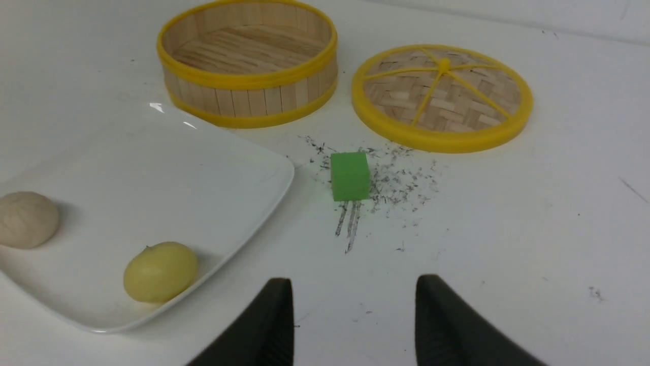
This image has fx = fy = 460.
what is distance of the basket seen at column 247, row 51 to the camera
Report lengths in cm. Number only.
61

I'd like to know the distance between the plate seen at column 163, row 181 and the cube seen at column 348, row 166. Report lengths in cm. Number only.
19

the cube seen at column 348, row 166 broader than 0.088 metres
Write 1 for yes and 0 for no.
0

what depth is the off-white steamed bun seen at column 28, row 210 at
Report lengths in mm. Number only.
385

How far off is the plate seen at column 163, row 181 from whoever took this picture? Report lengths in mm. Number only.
465

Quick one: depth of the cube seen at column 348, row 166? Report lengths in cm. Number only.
44

